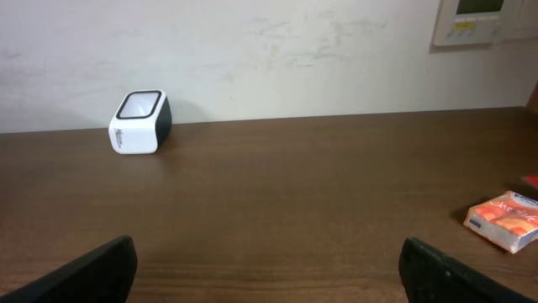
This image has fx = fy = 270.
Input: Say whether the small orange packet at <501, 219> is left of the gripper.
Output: no
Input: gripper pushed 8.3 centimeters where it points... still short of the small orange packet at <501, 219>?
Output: yes
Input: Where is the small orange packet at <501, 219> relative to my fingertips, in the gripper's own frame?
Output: right 25.3 centimeters, down 11.7 centimeters, forward 16.5 centimeters
